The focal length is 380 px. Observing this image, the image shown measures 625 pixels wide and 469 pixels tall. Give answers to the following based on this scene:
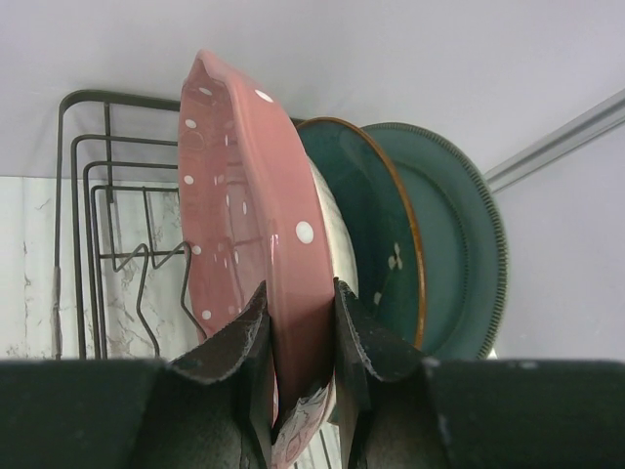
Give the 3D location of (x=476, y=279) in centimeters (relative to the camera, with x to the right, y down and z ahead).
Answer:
(10.3, 2.8, 23.7)

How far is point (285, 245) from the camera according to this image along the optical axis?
115 millimetres

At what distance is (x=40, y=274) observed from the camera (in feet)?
0.96

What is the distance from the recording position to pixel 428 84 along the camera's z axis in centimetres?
33.9

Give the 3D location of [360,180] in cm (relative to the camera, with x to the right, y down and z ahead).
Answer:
(3.0, -3.3, 23.2)

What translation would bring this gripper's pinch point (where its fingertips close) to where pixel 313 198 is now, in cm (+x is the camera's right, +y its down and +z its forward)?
(0.3, -3.2, -2.5)

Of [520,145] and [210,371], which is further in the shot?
[520,145]

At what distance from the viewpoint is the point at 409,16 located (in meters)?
0.26

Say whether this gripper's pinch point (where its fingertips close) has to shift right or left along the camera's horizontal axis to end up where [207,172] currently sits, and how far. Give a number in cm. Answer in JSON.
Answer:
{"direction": "left", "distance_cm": 6.3}

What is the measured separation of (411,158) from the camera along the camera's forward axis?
27.4 cm

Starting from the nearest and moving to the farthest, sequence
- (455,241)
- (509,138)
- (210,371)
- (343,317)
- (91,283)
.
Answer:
(210,371) < (343,317) < (455,241) < (91,283) < (509,138)

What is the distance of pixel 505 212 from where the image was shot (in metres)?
0.58

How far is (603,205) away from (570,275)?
98 mm

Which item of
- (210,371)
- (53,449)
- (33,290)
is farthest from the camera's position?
(33,290)

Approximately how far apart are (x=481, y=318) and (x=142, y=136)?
0.923 ft

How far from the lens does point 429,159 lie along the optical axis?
0.26m

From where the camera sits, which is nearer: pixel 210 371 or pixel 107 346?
pixel 210 371

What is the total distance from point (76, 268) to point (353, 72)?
27.0cm

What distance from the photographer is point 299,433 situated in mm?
125

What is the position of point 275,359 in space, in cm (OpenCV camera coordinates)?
(-1.0, 3.7, 11.3)

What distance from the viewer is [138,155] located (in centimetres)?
32.0

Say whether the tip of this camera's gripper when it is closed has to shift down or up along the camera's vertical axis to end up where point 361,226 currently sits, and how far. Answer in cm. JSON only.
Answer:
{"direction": "up", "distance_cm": 2.6}

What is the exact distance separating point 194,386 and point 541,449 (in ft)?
0.11

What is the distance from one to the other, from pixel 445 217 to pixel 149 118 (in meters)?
0.23

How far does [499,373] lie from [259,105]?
0.12 meters

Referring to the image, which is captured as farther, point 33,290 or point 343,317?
point 33,290

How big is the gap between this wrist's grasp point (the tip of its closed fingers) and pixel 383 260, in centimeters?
9.3
